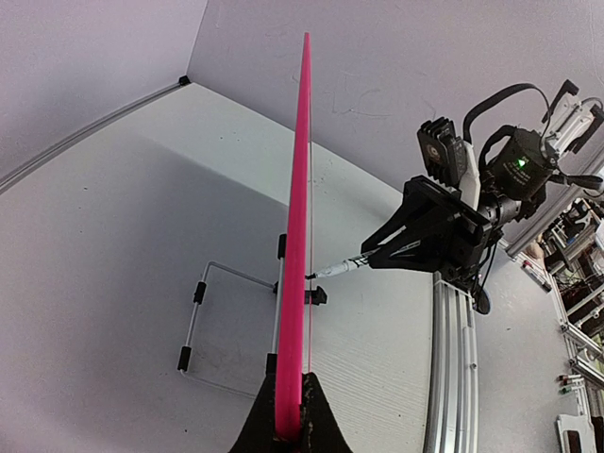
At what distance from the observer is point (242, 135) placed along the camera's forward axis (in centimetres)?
67.0

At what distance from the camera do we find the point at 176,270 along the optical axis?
0.394m

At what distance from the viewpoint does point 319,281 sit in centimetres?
47.6

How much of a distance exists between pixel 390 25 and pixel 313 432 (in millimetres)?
753

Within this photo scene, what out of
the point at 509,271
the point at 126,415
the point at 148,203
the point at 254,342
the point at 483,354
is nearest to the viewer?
the point at 126,415

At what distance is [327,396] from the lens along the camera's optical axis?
0.354 meters

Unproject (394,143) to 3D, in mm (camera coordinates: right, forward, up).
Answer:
(248, 757, 191)

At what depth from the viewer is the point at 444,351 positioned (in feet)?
1.520

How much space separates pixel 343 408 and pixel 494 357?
359mm

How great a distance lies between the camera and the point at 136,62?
58.8 cm

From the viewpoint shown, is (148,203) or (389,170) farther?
(389,170)

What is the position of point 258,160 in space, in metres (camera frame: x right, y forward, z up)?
(-0.071, 0.627, 0.119)

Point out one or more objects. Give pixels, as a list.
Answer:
- wire stand (200, 293)

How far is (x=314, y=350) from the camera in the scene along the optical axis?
0.394 metres

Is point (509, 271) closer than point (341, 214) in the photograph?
No

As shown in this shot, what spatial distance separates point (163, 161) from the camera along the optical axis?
52.4 centimetres

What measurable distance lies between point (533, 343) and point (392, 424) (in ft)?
1.594

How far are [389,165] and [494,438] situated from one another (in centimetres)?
65.9
